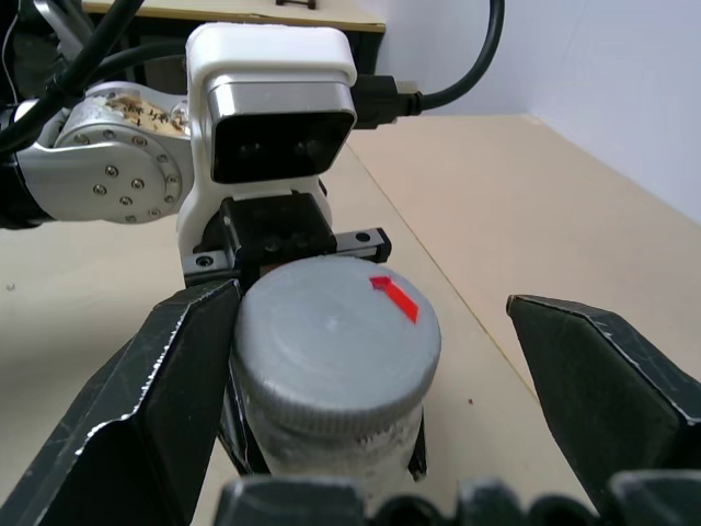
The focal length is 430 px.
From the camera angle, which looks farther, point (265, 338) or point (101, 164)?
point (101, 164)

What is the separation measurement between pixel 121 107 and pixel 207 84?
0.104 metres

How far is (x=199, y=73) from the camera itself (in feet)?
0.359

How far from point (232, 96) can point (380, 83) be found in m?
0.055

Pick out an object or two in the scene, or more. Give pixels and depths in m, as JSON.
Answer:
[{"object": "lid", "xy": [336, 330], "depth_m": 0.096}]

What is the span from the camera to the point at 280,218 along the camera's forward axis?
15.0cm

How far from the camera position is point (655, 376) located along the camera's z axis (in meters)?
0.062

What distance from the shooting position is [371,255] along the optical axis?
0.164 m

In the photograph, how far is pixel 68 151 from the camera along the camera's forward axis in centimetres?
18.2

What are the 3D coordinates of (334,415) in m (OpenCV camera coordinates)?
(-0.002, 0.029, 0.082)

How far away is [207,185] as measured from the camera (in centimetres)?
15.1

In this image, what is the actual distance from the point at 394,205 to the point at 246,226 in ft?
1.149

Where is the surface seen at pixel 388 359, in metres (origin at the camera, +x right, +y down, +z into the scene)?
(0.009, 0.020, 0.091)

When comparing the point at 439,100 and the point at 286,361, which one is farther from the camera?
the point at 439,100

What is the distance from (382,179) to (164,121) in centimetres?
35.1

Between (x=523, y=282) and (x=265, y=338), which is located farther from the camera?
(x=523, y=282)

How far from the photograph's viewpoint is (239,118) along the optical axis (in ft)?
0.358

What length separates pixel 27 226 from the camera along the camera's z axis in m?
0.214
